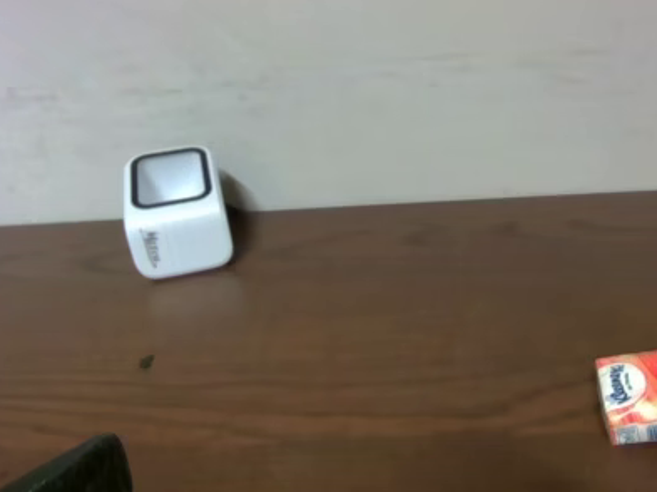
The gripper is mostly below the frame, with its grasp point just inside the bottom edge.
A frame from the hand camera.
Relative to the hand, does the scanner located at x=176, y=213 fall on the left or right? left
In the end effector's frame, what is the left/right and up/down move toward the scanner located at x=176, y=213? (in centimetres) left: 19.3 centimeters / down: 7.5 centimeters
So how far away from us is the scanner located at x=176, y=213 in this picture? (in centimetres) 48.0 centimeters
